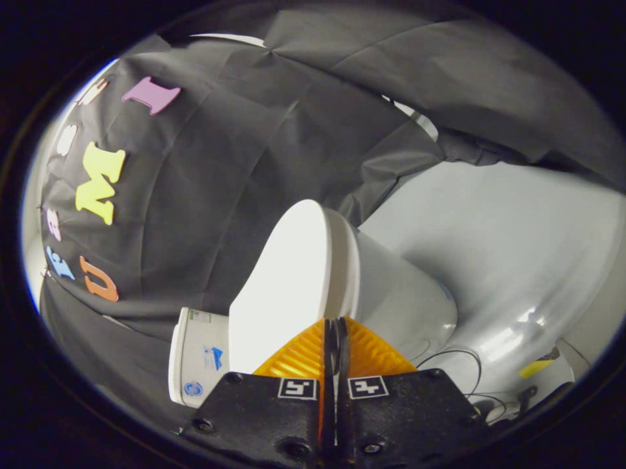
**Question:** Give me the range from the camera to the point at x=207, y=153. (Unit: mm) Roughly is fine. Number only.
**Answer:** 726

**Question:** Where along the depth axis is the point at x=222, y=104, counting from the camera? (Unit: mm) Roughly is fine. Number only.
**Answer:** 633

**Question:** depth of the point at x=165, y=196
(Unit: mm) Roughly is fine. Number only.
**Answer:** 733

**Question:** Do you think the point at x=486, y=211 or the point at x=355, y=217 is closer to the camera?
**Answer:** point at x=486, y=211

**Question:** Tell me the distance between the point at x=222, y=104 and the point at x=319, y=201. (Unit: mm) Roughly is fine. Number only.
**Answer:** 702

